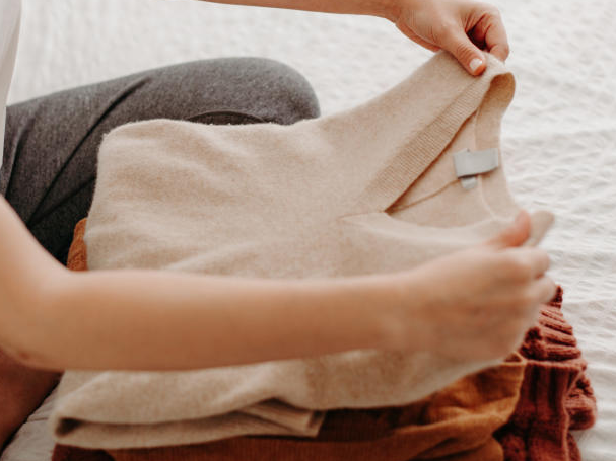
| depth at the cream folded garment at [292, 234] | 76.2 cm |
